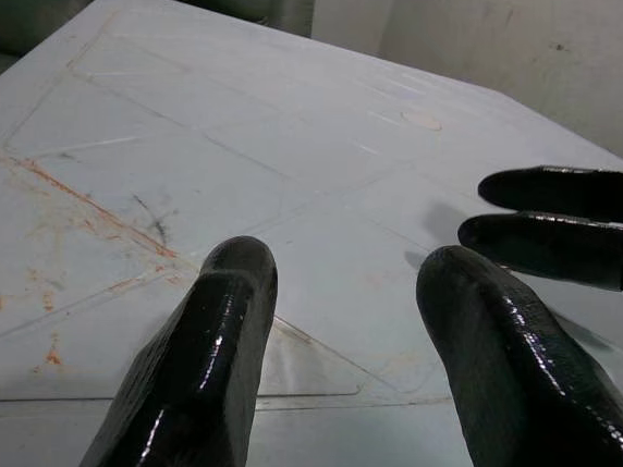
The spot at pixel 165,253 sits 19.3 cm from the camera.
The spot at pixel 142,114 sits 30.9 cm from the camera.
The spot at pixel 345,462 sits 13.5 cm from the camera.
The spot at pixel 236,151 sits 29.7 cm from the camera.
